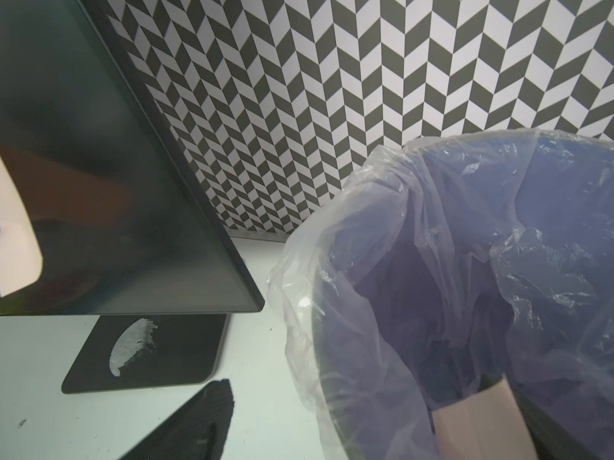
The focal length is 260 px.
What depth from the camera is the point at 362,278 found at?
181mm

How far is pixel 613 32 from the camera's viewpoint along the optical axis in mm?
204

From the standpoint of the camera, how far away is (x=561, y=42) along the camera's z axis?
0.220m

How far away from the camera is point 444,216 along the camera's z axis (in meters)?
0.205

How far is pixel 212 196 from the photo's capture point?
1.792ft

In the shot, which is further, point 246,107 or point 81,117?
point 246,107

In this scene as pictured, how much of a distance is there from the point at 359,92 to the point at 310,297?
0.271 metres

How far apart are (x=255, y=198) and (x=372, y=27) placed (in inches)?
12.96

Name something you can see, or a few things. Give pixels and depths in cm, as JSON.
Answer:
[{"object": "pale pink slip", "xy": [482, 421], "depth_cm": 6.2}]

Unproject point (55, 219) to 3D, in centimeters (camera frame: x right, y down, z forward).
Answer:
(-16.4, -0.6, 18.8)

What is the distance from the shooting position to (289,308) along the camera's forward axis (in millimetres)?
133

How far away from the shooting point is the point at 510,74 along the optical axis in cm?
25.0

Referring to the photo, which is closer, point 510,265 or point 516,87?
point 510,265

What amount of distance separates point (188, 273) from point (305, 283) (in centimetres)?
10.7

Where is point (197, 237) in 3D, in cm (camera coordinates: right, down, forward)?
(-7.0, 0.5, 17.5)

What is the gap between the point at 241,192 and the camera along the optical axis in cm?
51.3

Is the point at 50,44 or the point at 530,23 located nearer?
the point at 50,44

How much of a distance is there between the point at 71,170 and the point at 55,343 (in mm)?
543
